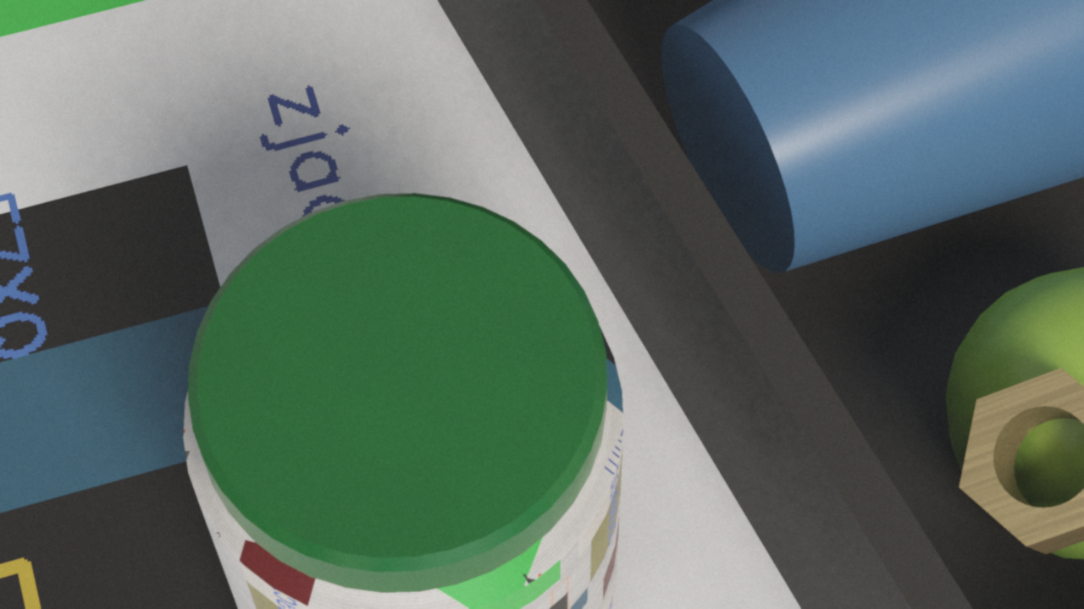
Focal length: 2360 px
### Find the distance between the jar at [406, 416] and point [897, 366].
6.7 inches

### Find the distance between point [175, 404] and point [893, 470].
6.8 inches

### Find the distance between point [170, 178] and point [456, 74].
3.1 inches

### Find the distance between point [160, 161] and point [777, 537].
7.3 inches

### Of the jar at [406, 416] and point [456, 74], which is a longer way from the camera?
point [456, 74]

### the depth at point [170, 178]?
23.5 inches

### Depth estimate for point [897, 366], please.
22.3 inches

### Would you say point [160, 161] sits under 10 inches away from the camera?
no

